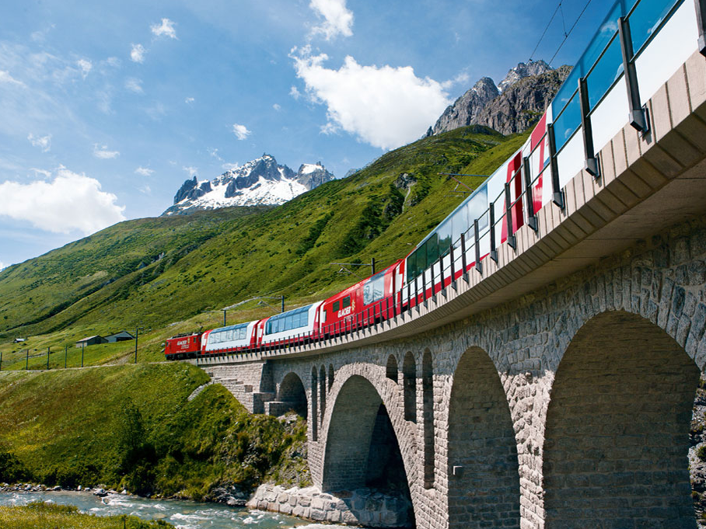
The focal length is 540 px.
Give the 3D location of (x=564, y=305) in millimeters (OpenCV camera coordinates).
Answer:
(3720, 725, 9660)

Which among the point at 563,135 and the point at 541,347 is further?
the point at 541,347

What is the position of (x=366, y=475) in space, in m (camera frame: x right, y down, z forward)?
(0.86, 13.59, 35.02)

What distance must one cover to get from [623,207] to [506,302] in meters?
6.65

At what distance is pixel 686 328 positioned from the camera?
20.5 feet

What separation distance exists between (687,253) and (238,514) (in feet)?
113

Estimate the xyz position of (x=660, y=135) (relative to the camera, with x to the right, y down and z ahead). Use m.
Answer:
(2.64, -1.11, 4.74)

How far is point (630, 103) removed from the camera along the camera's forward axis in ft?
17.6

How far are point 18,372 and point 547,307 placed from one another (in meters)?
76.9

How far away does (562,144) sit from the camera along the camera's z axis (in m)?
7.98

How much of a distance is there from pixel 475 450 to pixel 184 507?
2706 cm

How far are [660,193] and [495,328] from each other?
7.82 m

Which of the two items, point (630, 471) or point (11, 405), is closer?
point (630, 471)

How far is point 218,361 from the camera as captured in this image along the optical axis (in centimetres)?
5391

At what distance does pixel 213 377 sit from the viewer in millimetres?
53843

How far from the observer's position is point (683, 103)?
4415 mm

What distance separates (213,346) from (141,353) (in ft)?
75.1

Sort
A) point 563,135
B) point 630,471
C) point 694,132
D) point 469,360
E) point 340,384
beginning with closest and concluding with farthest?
point 694,132, point 563,135, point 630,471, point 469,360, point 340,384

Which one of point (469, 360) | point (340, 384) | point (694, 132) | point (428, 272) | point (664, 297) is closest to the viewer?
point (694, 132)

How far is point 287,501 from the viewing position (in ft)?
115

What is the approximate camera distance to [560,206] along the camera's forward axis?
711 centimetres

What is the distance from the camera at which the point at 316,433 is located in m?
36.7
